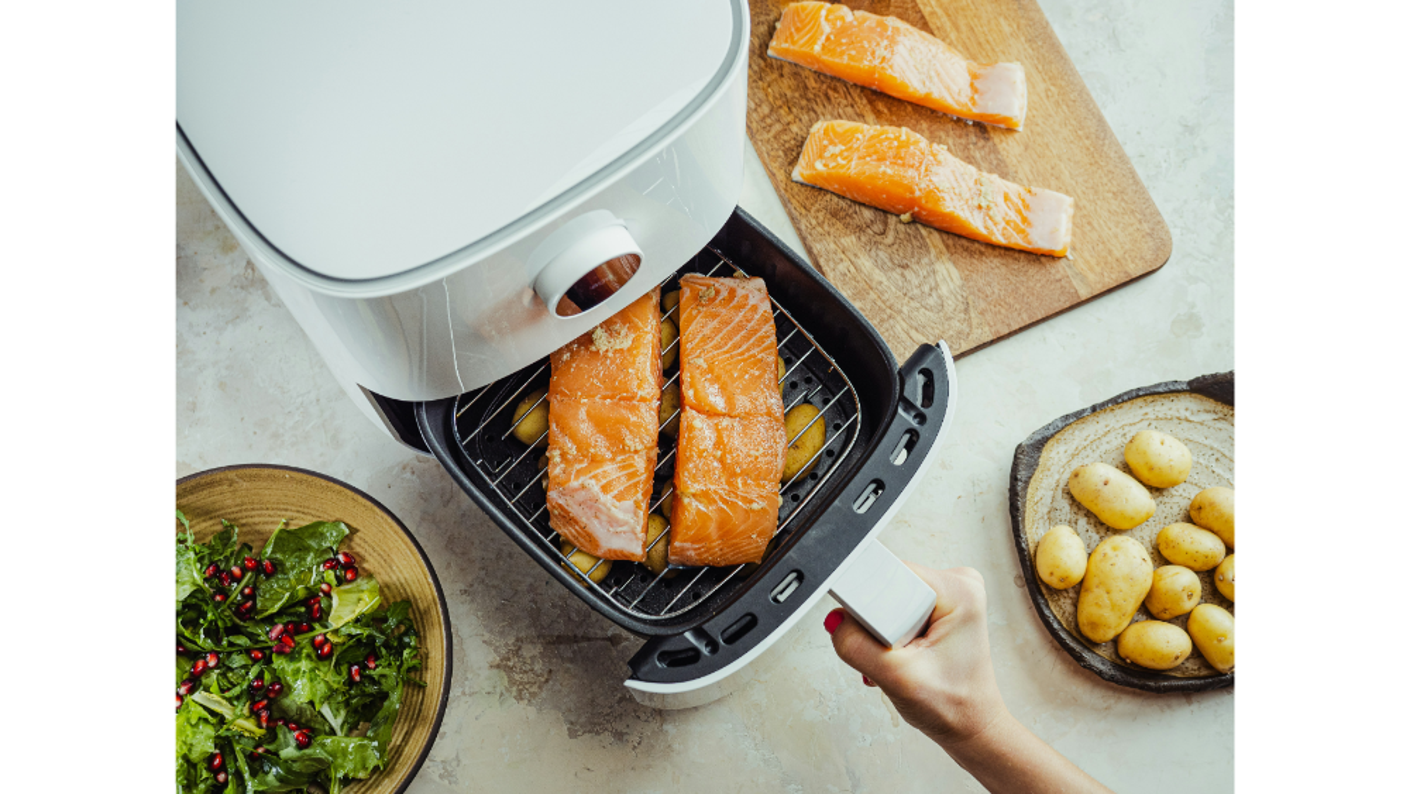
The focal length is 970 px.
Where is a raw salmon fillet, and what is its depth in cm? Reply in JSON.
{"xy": [726, 425], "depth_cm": 50.5}
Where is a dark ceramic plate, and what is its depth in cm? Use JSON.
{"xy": [1123, 420], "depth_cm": 64.4}
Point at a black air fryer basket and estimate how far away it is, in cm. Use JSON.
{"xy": [814, 502], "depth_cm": 51.9}
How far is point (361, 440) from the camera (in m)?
0.633
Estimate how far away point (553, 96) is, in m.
0.348
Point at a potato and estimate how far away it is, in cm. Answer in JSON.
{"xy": [1113, 588], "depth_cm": 59.6}
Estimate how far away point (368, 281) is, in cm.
34.5
